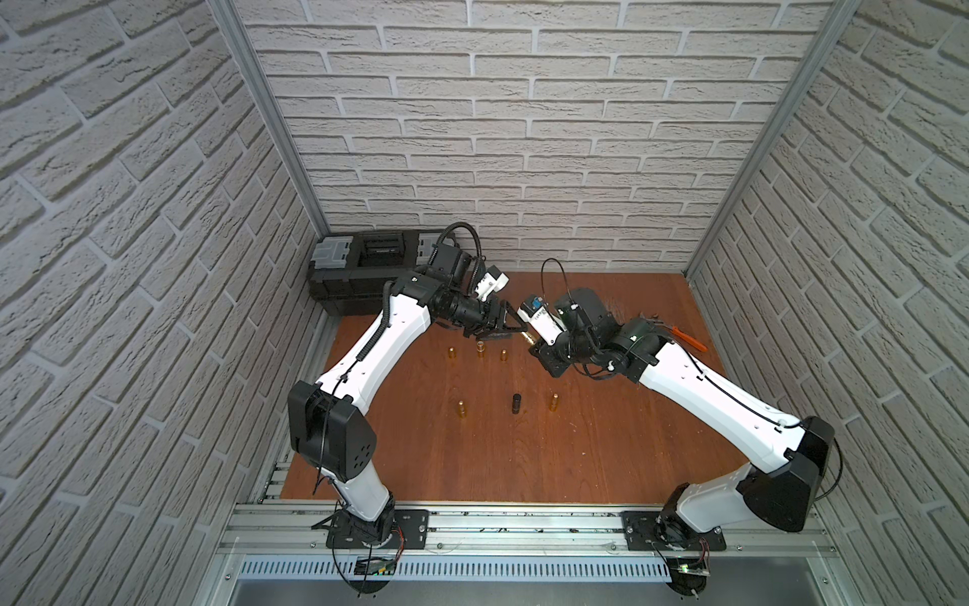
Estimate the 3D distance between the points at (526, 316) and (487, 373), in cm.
37.3
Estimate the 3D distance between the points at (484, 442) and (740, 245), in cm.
88.3
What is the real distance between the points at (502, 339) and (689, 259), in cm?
83.1
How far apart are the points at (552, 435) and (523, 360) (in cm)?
21.5
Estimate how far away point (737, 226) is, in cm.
103.2
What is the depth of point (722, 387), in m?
0.46
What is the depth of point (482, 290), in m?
0.73
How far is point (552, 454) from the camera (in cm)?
85.5
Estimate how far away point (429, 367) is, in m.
1.00
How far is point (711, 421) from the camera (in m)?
0.47
